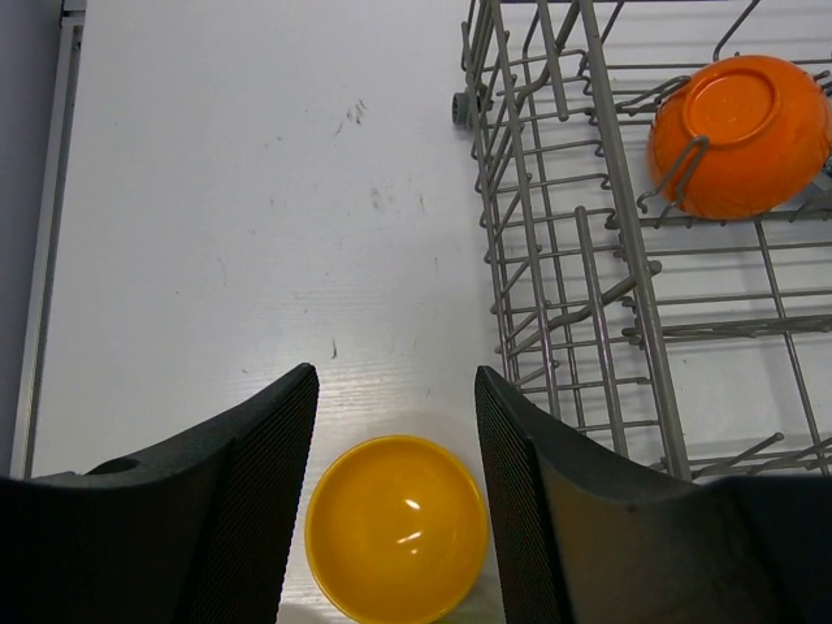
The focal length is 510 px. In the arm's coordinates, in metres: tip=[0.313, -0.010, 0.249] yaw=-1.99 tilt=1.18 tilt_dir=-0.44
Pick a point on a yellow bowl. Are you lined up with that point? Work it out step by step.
Yellow bowl: at (397, 520)
Where the gripper would land, going straight down: (390, 434)
Offset right in the image: about 0.006 m
Offset up in the image: about -0.058 m
Image right, in the arm's axes = (cos(yaw), sin(yaw)) = (cos(-1.99), sin(-1.99)) = (-0.407, -0.913)
Image up, in the arm's axes = (-sin(yaw), cos(yaw)) = (0.913, -0.407)
Move = offset right * image right + offset up * image up = 0.006 * (-0.407, -0.913) + (-0.058) * (0.913, -0.407) = (-0.055, 0.018) m
Goal = tip + move = (0.313, -0.010) + (-0.055, 0.018) = (0.258, 0.008) m
Distance to move = sqrt((-0.055)^2 + 0.018^2) = 0.058 m
Lined up (within 0.02 m)? 0.058 >= 0.02, so no
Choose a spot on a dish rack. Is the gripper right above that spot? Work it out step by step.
Dish rack: at (706, 328)
Where the gripper would land, going straight down: (390, 434)
Offset right in the image: about 0.240 m
Offset up in the image: about 0.081 m
Image right, in the arm's axes = (cos(yaw), sin(yaw)) = (cos(-1.99), sin(-1.99)) = (-0.407, -0.913)
Image up, in the arm's axes = (-sin(yaw), cos(yaw)) = (0.913, -0.407)
Move = offset right * image right + offset up * image up = 0.240 * (-0.407, -0.913) + 0.081 * (0.913, -0.407) = (-0.024, -0.252) m
Goal = tip + move = (0.313, -0.010) + (-0.024, -0.252) = (0.289, -0.262) m
Distance to move = sqrt((-0.024)^2 + (-0.252)^2) = 0.253 m
Lined up (within 0.02 m)? 0.253 >= 0.02, so no
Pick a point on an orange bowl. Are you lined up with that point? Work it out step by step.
Orange bowl: at (761, 111)
Where the gripper would land, going straight down: (390, 434)
Offset right in the image: about 0.231 m
Offset up in the image: about 0.194 m
Image right, in the arm's axes = (cos(yaw), sin(yaw)) = (cos(-1.99), sin(-1.99)) = (-0.407, -0.913)
Image up, in the arm's axes = (-sin(yaw), cos(yaw)) = (0.913, -0.407)
Move = offset right * image right + offset up * image up = 0.231 * (-0.407, -0.913) + 0.194 * (0.913, -0.407) = (0.083, -0.290) m
Goal = tip + move = (0.313, -0.010) + (0.083, -0.290) = (0.396, -0.300) m
Distance to move = sqrt(0.083^2 + (-0.290)^2) = 0.302 m
Lined up (within 0.02 m)? 0.302 >= 0.02, so no
